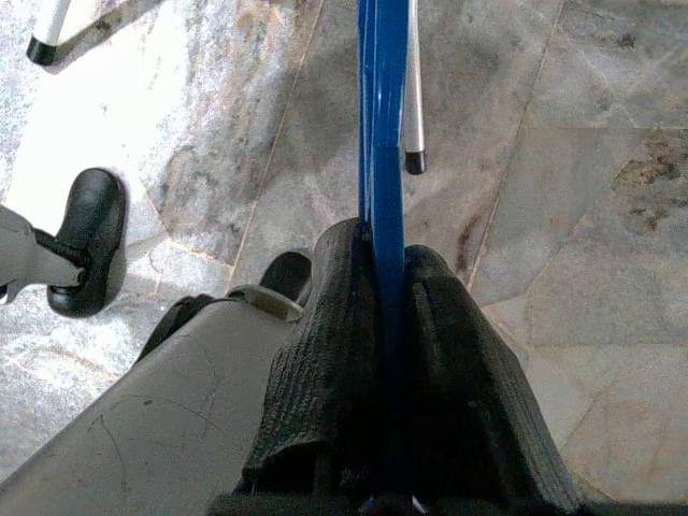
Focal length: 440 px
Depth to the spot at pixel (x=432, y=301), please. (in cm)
6.9 cm

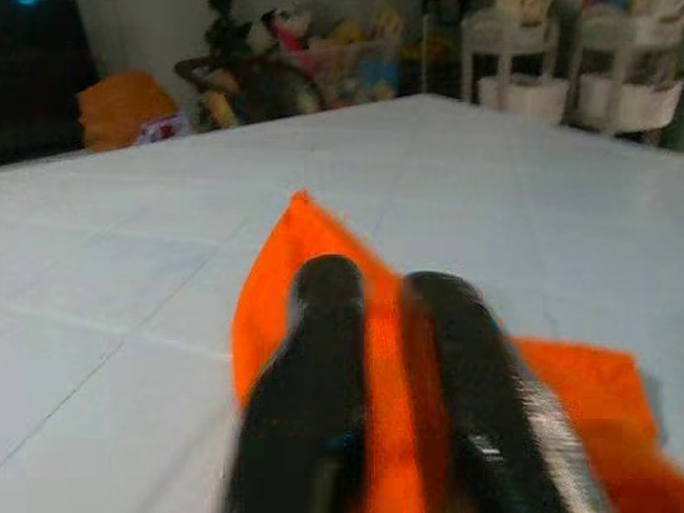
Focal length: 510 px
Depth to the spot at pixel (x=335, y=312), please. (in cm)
7.5 cm

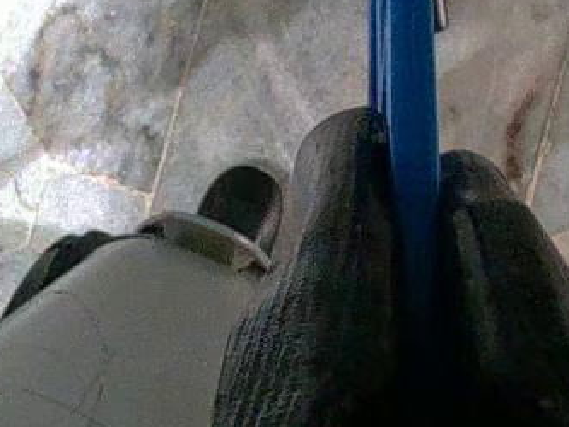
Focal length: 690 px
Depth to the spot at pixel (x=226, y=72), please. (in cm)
60.5 cm

